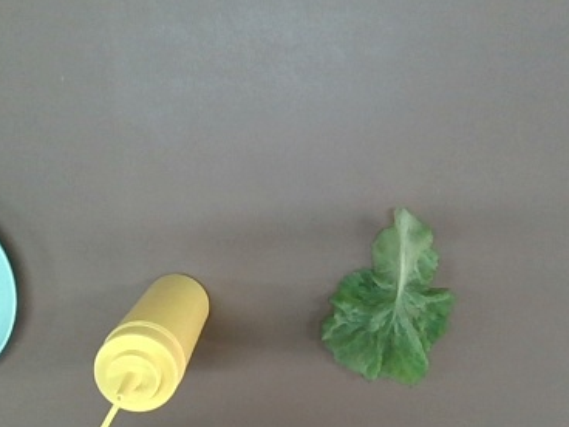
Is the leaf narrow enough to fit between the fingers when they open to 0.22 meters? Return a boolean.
True
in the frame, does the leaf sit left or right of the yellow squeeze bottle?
right
